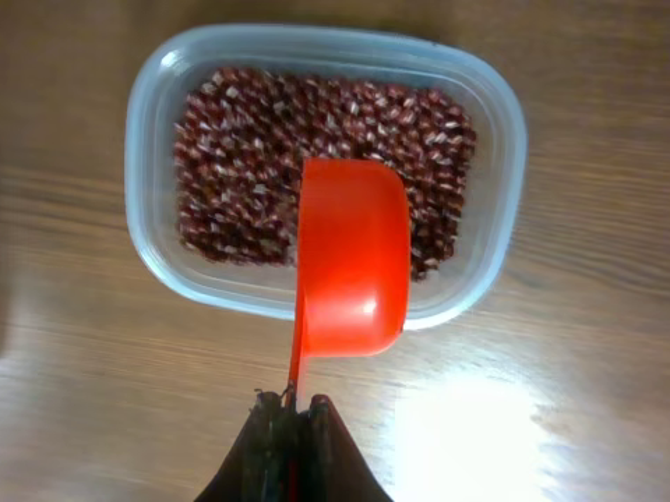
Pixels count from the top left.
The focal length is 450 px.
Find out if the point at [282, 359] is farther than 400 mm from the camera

no

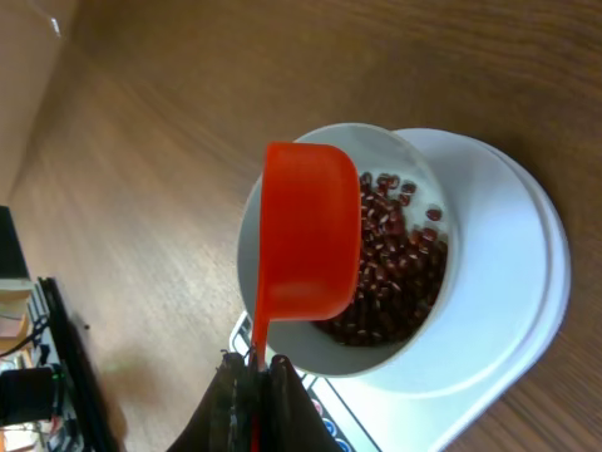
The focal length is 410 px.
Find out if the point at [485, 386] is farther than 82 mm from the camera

yes

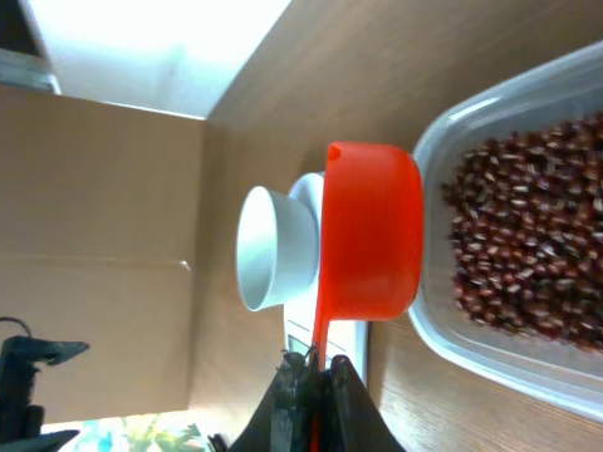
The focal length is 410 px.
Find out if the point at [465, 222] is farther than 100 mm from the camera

yes

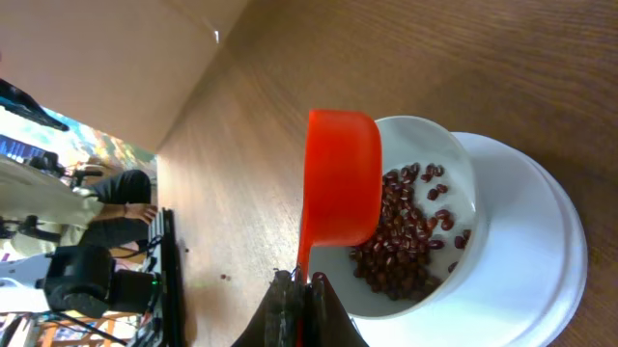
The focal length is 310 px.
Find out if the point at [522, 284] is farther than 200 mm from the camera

no

